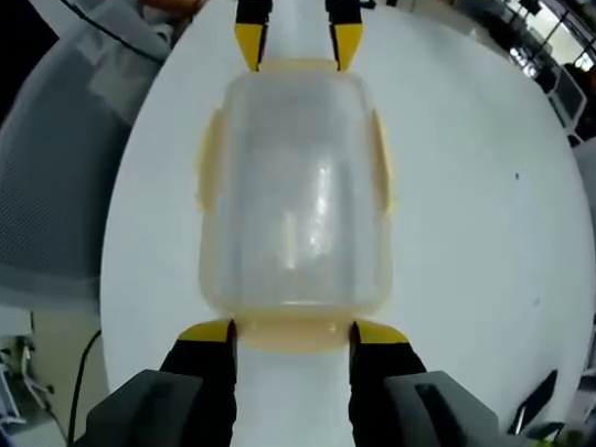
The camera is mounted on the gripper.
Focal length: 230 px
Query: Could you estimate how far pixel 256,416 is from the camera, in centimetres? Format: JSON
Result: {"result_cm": 16.6}
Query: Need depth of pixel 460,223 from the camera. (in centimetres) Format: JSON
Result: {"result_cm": 22.3}
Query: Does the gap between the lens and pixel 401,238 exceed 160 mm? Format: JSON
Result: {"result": true}
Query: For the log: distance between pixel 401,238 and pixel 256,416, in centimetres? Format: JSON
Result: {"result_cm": 22.6}
